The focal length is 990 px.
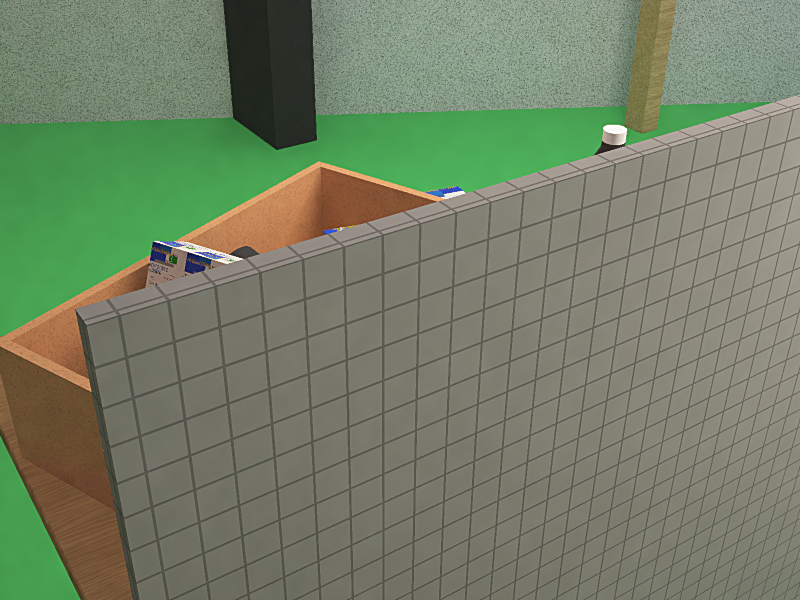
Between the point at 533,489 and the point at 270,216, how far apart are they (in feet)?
2.34

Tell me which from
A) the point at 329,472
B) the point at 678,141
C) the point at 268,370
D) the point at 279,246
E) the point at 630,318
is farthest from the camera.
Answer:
the point at 279,246

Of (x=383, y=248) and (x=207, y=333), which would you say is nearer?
(x=207, y=333)

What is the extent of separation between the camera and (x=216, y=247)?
136.8cm

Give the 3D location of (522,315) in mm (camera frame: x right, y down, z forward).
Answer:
(94, 12, 761)

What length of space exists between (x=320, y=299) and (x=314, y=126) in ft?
12.40

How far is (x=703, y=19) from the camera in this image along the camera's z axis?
456.3 cm

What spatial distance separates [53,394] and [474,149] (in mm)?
3378

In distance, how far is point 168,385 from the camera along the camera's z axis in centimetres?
60.1

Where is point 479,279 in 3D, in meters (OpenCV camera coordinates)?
(0.058, -0.015, 0.715)

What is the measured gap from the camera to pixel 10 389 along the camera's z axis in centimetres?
113.7

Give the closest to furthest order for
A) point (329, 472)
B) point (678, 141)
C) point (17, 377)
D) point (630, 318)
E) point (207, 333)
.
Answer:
1. point (207, 333)
2. point (329, 472)
3. point (678, 141)
4. point (630, 318)
5. point (17, 377)

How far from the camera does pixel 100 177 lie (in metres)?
4.03

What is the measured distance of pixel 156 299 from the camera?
22.59 inches

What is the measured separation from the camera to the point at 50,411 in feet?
3.63

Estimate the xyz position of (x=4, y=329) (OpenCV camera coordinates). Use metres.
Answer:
(-1.237, 0.092, 3.085)

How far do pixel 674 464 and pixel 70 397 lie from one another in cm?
64.1

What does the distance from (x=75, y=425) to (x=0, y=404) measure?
25.9cm

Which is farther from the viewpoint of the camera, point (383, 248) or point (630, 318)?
point (630, 318)

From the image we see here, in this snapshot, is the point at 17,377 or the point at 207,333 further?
the point at 17,377

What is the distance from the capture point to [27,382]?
3.629 feet

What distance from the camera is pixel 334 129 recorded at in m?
4.48

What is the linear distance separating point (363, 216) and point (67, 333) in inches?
19.90
